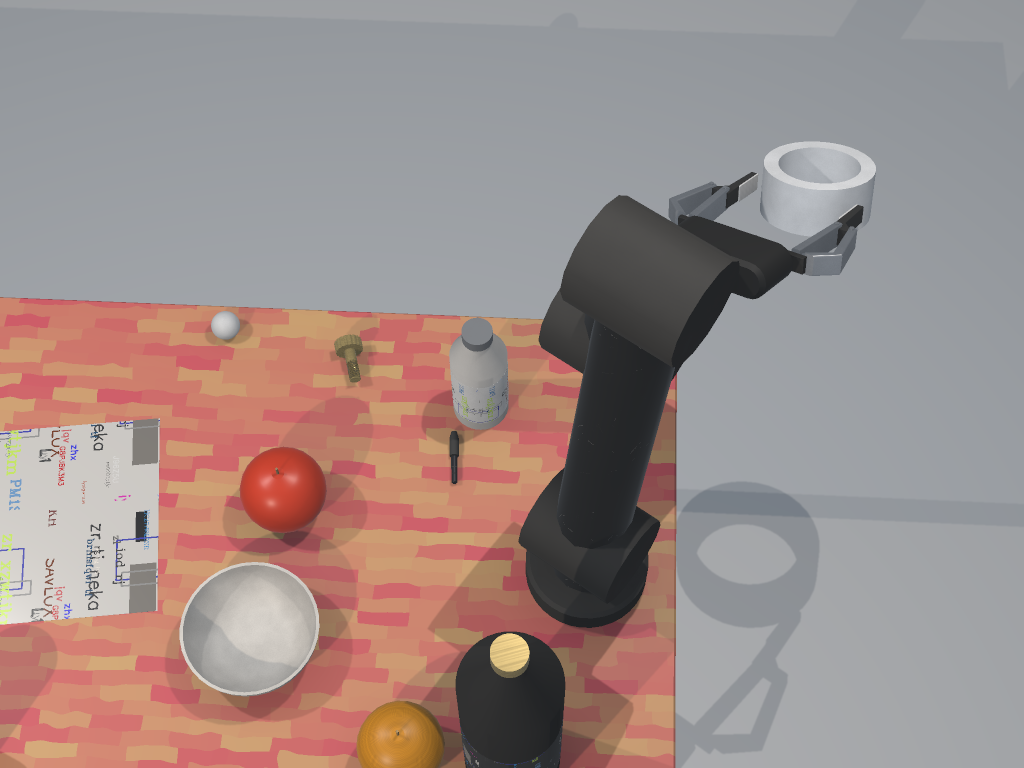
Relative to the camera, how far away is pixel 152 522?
160.3 cm

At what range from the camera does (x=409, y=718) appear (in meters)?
1.436

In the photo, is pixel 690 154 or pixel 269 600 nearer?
pixel 269 600

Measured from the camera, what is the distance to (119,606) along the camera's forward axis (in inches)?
61.50

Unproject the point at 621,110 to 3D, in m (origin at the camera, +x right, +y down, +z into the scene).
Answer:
(0.176, -0.441, 2.590)

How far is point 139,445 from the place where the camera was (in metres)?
1.643

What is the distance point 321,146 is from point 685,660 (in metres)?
1.006

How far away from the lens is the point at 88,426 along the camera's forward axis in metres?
1.654

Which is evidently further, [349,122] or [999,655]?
[349,122]

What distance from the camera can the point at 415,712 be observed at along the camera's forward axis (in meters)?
1.444

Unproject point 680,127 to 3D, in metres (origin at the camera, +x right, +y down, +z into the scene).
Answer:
(0.270, -0.411, 2.573)

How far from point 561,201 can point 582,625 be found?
109.8 centimetres

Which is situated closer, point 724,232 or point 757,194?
point 724,232

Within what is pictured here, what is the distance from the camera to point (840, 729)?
2.114 meters

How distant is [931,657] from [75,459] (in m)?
1.172

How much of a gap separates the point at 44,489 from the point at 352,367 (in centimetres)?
33.3

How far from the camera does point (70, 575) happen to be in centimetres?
157.7
